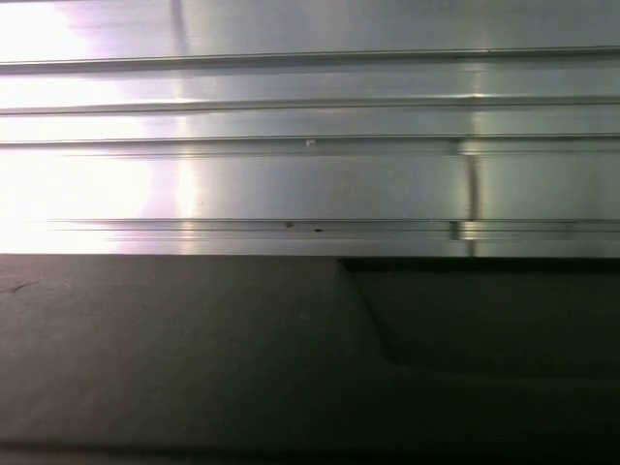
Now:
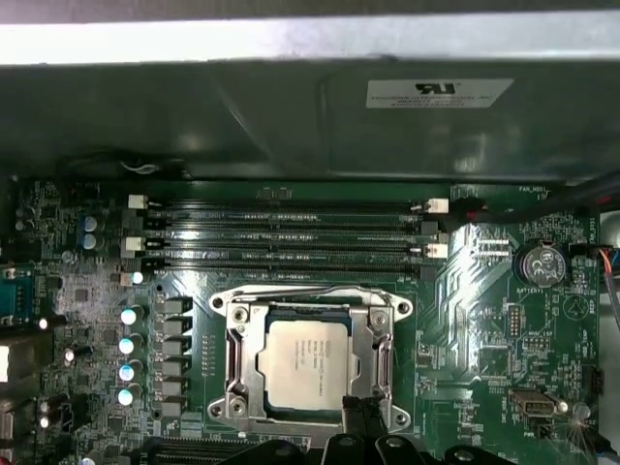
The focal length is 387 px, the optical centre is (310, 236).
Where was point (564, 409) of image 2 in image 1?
out of view
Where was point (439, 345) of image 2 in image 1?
out of view
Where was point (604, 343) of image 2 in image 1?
out of view
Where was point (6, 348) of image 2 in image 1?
out of view
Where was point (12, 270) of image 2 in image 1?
out of view
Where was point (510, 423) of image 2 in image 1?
out of view
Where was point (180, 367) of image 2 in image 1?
out of view
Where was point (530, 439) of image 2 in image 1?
out of view
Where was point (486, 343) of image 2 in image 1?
out of view
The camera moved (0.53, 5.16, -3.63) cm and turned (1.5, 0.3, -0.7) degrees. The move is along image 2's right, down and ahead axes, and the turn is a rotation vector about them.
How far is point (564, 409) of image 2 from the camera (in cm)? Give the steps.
Match in image 1: out of view, so can't triangulate
Estimated depth ≈ 17.7 cm
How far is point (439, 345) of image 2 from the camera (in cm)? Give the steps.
Match in image 1: out of view, so can't triangulate
Estimated depth ≈ 19.1 cm
